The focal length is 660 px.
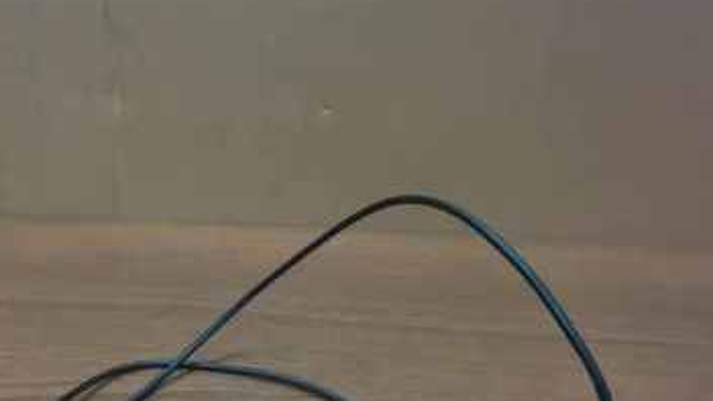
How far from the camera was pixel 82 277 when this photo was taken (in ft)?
1.657

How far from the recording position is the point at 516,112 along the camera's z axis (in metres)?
0.619

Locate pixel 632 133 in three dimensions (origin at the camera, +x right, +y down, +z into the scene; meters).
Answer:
(0.235, -0.057, 0.633)

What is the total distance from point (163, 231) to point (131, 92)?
131mm

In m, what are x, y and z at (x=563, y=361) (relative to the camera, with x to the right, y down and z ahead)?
(0.135, 0.109, 0.466)

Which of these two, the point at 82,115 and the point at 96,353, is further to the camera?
the point at 82,115

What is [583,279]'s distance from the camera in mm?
583

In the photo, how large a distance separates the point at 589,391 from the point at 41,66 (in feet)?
1.672

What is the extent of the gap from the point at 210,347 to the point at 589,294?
12.09 inches

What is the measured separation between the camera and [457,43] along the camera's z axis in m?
0.594

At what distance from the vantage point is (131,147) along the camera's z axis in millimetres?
600

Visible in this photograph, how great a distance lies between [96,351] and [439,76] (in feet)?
1.208

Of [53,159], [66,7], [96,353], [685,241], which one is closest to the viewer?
[96,353]

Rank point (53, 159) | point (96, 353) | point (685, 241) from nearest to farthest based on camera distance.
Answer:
1. point (96, 353)
2. point (53, 159)
3. point (685, 241)

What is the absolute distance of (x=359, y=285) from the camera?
0.538 metres

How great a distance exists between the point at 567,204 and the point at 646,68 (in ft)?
0.426

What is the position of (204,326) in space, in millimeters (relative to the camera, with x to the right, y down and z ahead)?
(-109, 90, 459)

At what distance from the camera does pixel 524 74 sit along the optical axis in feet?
1.994

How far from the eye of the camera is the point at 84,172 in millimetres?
604

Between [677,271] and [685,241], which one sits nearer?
[677,271]

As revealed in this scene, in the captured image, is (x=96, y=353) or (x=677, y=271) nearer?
(x=96, y=353)

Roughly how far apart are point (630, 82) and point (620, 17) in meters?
0.056

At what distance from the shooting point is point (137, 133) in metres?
0.596
